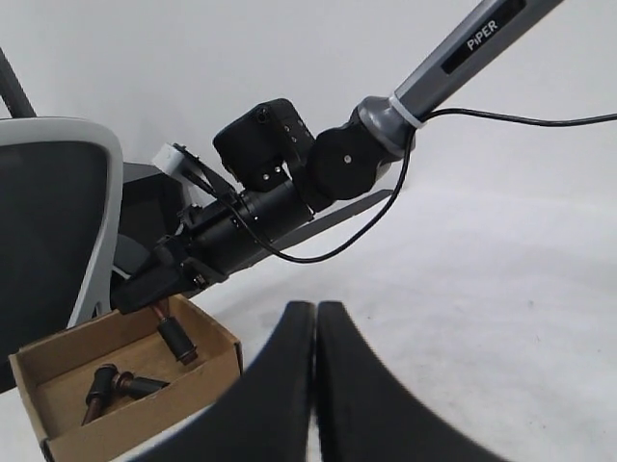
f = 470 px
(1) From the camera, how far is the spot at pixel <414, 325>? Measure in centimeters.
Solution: 45.8cm.
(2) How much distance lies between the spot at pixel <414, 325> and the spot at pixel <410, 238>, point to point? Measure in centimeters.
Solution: 22.6cm.
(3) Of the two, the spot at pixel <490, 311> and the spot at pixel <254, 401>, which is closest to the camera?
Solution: The spot at pixel <254, 401>.
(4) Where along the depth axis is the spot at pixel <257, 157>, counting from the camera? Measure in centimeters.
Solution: 39.7cm.
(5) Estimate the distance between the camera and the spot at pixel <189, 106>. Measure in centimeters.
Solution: 130.2cm.
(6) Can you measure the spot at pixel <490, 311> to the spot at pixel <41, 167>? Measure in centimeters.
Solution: 59.6cm.
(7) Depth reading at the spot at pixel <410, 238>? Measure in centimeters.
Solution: 66.9cm.
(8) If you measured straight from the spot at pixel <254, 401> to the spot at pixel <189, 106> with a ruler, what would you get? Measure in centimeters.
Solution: 130.7cm.
